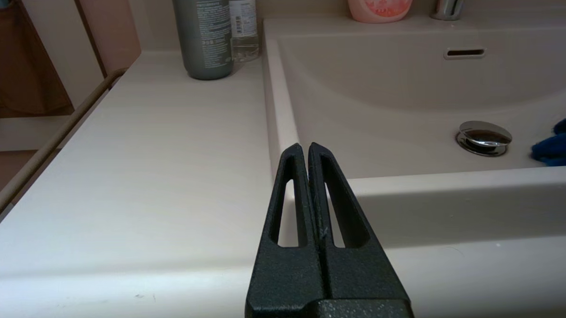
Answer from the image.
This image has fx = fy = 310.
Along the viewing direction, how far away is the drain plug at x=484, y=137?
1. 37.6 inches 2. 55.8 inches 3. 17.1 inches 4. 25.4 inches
3.

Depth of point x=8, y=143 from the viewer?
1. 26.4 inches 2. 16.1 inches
1.

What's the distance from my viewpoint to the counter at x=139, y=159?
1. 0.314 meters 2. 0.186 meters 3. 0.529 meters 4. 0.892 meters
1.

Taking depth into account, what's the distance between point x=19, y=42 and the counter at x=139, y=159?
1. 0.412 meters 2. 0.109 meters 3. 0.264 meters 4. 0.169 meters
1.

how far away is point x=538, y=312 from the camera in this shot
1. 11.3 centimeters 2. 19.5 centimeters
2.

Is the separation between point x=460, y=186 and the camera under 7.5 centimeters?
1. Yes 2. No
2.

